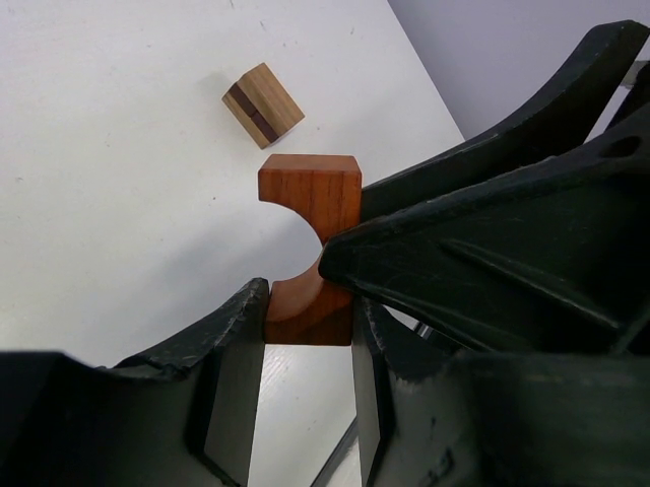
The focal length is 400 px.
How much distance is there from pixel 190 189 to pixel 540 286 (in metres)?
0.289

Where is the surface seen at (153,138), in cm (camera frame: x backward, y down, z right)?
(-32.0, -8.8, -13.8)

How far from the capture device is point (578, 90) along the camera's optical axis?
0.435 ft

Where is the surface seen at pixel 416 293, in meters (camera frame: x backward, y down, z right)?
(-0.114, 0.013, 0.026)

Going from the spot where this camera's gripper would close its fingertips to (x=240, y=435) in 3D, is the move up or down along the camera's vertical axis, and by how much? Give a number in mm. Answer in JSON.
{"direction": "down", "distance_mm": 32}

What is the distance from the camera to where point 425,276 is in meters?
0.112

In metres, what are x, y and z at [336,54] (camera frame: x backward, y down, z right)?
(-0.491, -0.239, 0.014)

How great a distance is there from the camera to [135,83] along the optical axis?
1.051ft

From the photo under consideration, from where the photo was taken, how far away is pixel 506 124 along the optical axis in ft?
0.468

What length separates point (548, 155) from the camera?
0.459 ft

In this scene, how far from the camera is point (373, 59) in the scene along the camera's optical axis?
53.7 cm

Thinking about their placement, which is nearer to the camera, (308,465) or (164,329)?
(164,329)

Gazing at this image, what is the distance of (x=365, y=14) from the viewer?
0.549 metres

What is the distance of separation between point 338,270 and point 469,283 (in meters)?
0.036

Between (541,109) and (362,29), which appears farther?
(362,29)

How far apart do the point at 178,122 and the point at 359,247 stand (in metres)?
0.282

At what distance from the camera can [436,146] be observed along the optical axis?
1.924 feet

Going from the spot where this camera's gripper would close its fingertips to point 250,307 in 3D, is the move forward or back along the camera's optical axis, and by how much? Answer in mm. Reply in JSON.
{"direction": "back", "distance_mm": 34}

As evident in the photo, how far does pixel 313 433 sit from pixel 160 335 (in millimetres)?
160

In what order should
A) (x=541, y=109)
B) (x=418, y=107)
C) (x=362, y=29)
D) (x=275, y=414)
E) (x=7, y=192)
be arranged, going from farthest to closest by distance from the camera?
(x=418, y=107) > (x=362, y=29) > (x=275, y=414) > (x=7, y=192) > (x=541, y=109)

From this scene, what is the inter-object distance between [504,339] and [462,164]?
0.203 feet

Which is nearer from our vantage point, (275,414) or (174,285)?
(174,285)

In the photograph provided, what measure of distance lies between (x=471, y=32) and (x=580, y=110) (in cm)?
54.5

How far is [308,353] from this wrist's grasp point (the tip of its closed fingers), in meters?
0.230

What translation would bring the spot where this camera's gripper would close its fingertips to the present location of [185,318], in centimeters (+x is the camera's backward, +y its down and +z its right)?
(-15.4, 3.7, -10.0)

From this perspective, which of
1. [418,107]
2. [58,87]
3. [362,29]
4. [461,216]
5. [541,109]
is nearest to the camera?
[461,216]

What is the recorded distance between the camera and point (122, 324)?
10.83 inches
